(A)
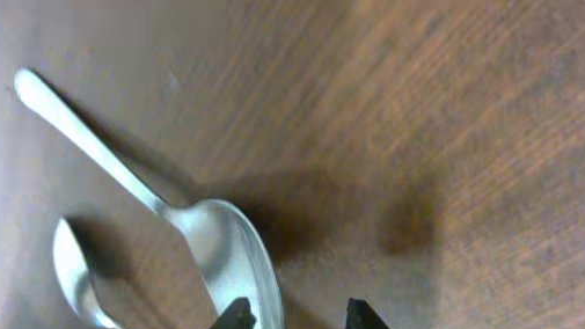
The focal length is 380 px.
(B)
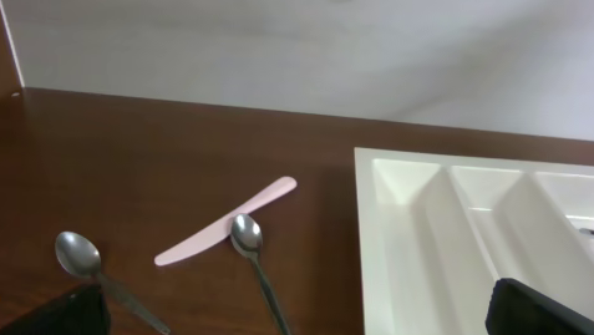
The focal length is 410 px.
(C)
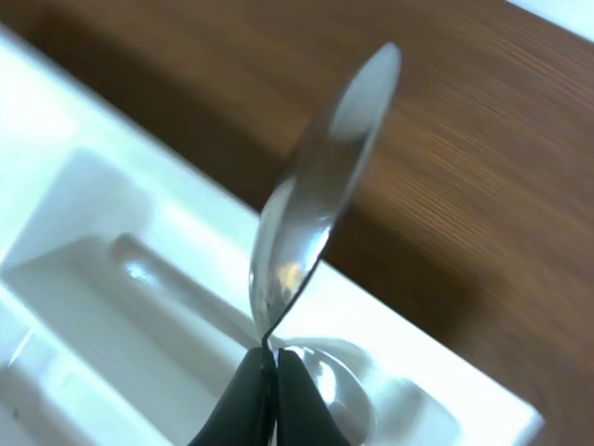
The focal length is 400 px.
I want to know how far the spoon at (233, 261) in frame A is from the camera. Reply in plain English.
I'd say 131 millimeters.
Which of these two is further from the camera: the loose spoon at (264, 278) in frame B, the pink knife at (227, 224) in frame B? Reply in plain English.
I think the pink knife.
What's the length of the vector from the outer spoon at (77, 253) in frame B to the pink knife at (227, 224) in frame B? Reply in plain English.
roughly 125 millimeters
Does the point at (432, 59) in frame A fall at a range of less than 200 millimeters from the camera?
Yes.
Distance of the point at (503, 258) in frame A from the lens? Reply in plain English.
Estimated at 87 millimeters.
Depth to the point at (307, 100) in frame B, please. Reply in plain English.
It's 616 millimeters away.
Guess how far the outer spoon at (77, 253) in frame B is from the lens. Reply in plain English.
That's 323 millimeters.
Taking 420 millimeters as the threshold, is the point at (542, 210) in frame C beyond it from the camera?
No.
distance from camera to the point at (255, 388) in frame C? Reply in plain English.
About 71 millimeters from the camera.
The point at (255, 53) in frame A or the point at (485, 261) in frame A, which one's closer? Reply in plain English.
The point at (485, 261) in frame A is closer to the camera.
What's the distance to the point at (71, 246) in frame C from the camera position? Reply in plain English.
I'd estimate 250 millimeters.
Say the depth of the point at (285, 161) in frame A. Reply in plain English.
The depth is 115 millimeters.
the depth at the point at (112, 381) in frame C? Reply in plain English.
About 203 millimeters from the camera.
